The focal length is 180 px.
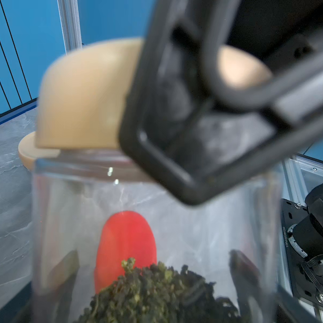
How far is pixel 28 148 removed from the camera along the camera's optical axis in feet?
0.900

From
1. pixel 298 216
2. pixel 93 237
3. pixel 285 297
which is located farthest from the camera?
pixel 298 216

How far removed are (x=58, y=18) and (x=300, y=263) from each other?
2.777 feet

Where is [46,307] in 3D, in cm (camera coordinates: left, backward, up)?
(5.1, -7.8, -6.0)

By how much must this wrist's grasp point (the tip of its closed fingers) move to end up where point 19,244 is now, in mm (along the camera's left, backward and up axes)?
(224, -186, -76)

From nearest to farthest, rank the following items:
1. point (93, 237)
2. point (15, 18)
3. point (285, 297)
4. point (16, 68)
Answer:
point (285, 297), point (93, 237), point (15, 18), point (16, 68)

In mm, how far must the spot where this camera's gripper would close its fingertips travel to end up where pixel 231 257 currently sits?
44

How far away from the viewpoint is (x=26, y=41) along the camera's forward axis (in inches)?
18.91

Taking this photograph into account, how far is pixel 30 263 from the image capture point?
0.268 meters

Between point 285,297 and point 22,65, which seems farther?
point 22,65

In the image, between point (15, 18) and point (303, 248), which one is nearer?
point (303, 248)

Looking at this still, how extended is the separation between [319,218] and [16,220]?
50.7 centimetres

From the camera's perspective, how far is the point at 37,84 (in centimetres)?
55.7

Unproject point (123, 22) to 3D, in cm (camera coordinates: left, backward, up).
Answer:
(11.4, -52.9, 38.9)

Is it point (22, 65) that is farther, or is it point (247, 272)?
point (22, 65)

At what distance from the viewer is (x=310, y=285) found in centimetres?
31.6

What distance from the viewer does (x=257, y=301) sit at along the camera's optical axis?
75mm

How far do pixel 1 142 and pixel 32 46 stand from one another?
280mm

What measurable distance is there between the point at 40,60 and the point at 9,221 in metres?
0.467

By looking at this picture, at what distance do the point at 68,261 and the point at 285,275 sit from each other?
0.379 meters

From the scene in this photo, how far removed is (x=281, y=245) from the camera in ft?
1.192

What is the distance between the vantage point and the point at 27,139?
0.936 feet

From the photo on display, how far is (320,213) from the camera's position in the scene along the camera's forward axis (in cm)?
30.2

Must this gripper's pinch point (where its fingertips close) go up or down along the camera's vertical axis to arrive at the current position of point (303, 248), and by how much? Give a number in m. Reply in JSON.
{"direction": "down", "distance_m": 0.099}

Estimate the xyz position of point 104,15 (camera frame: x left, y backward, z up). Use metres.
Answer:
(0.176, -0.537, 0.417)

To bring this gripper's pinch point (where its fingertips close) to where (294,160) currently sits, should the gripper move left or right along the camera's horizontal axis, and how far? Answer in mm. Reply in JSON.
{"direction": "right", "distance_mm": 417}
